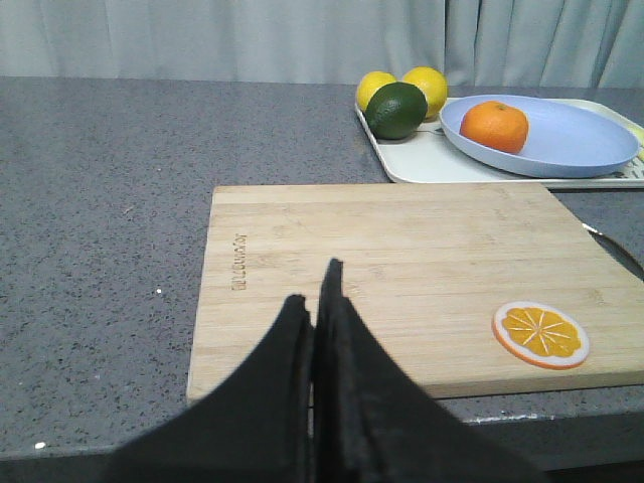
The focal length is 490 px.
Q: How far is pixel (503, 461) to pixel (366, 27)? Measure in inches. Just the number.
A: 31.1
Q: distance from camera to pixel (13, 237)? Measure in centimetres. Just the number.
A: 40.9
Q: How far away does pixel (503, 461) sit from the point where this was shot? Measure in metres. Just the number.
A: 0.060
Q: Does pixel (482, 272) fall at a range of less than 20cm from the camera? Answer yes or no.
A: no
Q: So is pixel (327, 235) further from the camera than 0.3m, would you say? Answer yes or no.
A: yes
